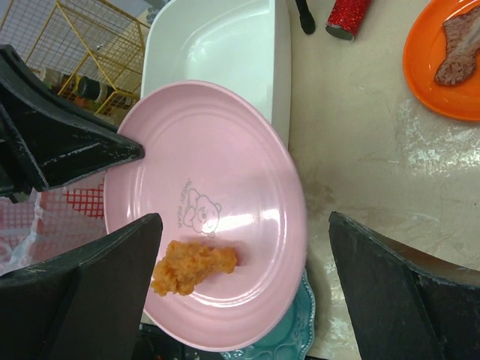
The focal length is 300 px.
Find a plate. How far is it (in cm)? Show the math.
Location: (217, 172)
Edges: (151, 94), (264, 334)
Size in pixels = √((264 − 151)² + (334 − 94)²) = 265 px
Physical size ≈ 18.9 cm
Depth = focal length × physical size / size in pixels = 300 × 18.9 / 265 = 21.4 cm
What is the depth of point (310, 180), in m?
0.393
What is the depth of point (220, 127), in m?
0.216
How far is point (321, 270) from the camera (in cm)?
37.4
